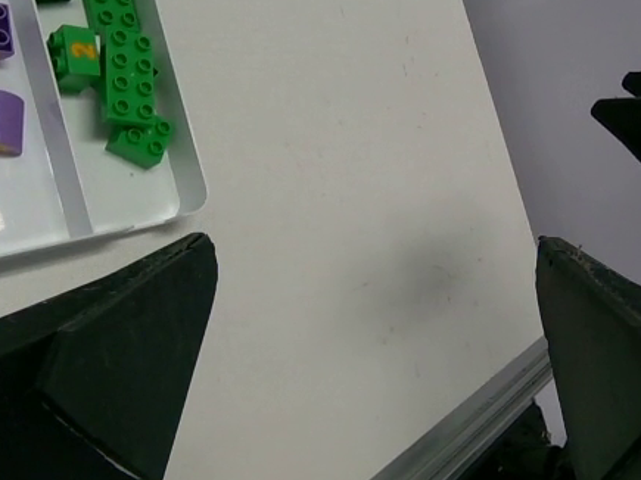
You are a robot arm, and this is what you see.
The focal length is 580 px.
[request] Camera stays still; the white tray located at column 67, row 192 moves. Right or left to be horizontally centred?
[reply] Right
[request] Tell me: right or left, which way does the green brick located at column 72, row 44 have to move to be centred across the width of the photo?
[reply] Right
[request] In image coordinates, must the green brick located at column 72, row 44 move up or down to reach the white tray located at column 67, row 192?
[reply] Down
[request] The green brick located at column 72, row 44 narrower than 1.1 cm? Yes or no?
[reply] No
